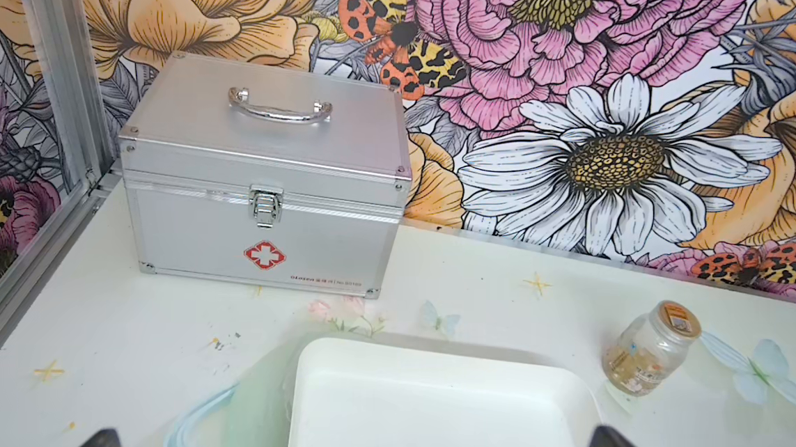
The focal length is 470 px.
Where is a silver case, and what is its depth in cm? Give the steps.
Location: (205, 157)
Endpoints: (121, 156), (409, 191)
Size in the image = sqrt((409 - 121)**2 + (191 - 156)**2) = 290 px
Real size ~ 24.8 cm
Depth = focal length * real size / size in the image = 470 * 24.8 / 290 = 40.2 cm
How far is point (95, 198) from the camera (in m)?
0.574
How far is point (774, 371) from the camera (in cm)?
53.4
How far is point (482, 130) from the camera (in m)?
0.550
